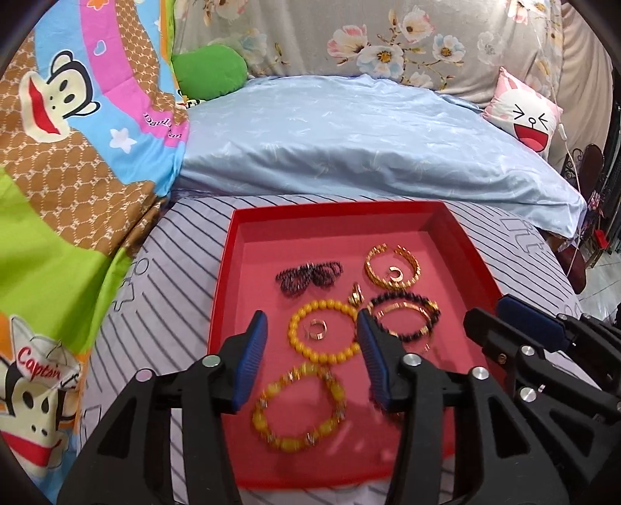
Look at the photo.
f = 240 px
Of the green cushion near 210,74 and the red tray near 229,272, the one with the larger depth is the green cushion.
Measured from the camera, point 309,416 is fifteen centimetres away.
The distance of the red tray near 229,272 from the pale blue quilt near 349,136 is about thirty-four centimetres.
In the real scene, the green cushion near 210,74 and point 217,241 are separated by eighty-one centimetres, point to point.
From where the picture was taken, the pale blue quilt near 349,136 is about forty centimetres away.
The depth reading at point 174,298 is twenty-two centimetres.
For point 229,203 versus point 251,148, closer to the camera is point 229,203.
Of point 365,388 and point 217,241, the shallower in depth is point 365,388.
